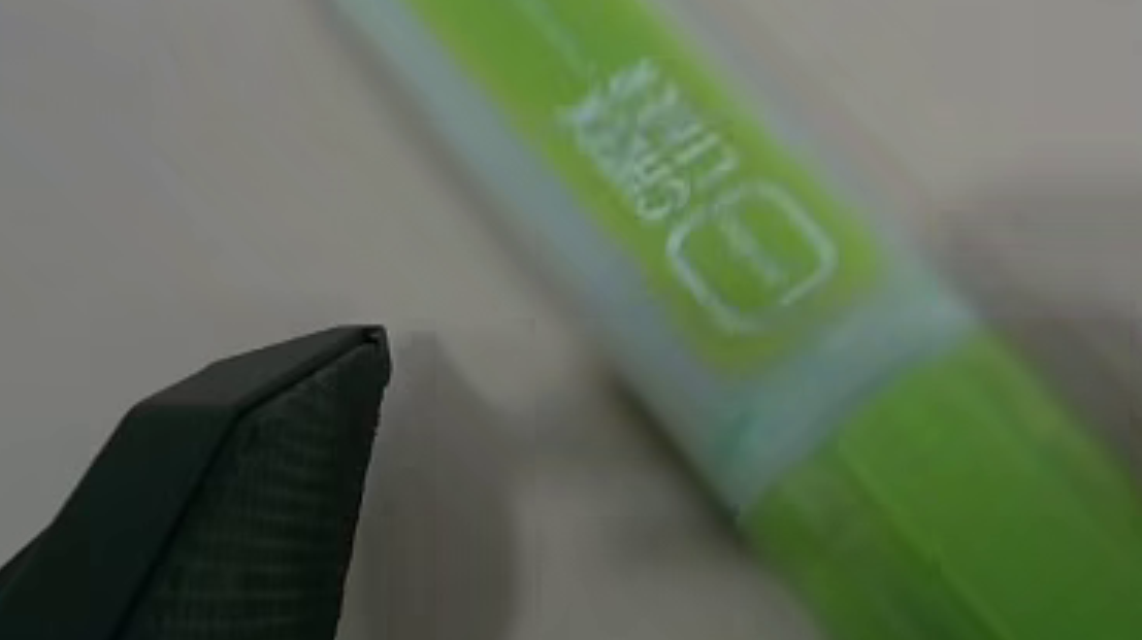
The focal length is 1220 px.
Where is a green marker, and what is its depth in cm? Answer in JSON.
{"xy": [1038, 632], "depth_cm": 8.8}
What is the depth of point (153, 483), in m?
0.07
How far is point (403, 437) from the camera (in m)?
0.11
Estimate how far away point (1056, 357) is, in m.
0.11
